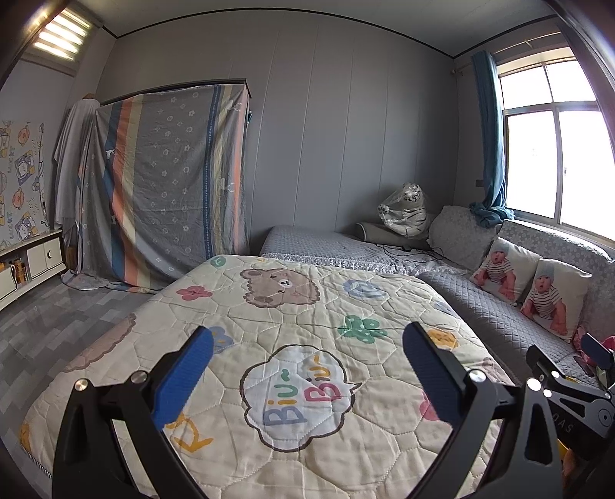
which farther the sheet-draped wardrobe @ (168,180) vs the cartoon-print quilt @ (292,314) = the sheet-draped wardrobe
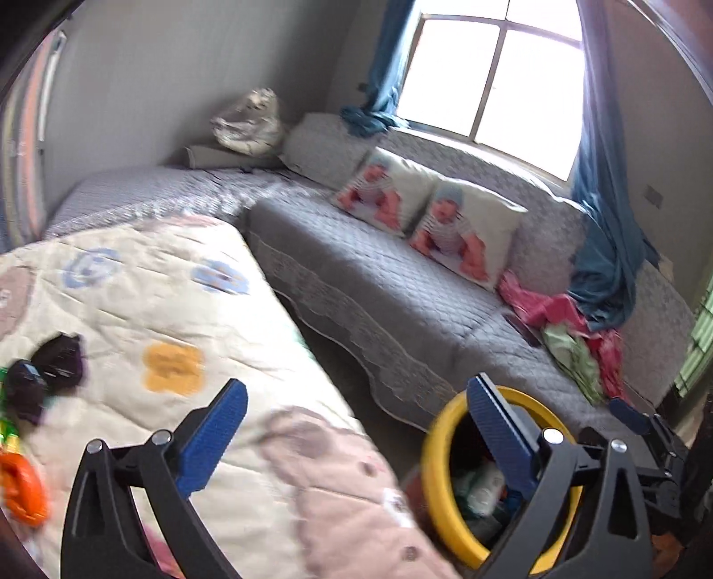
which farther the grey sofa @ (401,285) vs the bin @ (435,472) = the grey sofa
